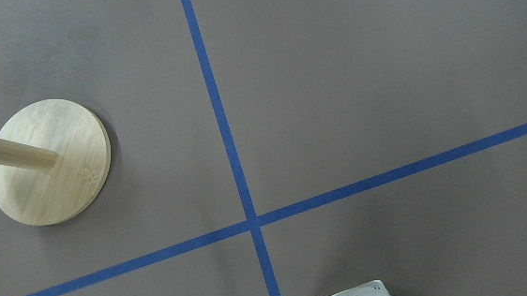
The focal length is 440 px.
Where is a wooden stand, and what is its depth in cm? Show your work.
Location: (50, 152)
Opposite edges: (49, 100), (49, 224)
Size in pixels = 224 - 100 = 124 px
True size ≈ 12.6 cm
Depth = focal length · true size / size in pixels = 440 · 12.6 / 124 = 44.7 cm
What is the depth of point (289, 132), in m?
0.436
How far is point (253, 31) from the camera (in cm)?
46.4
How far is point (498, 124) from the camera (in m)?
0.418
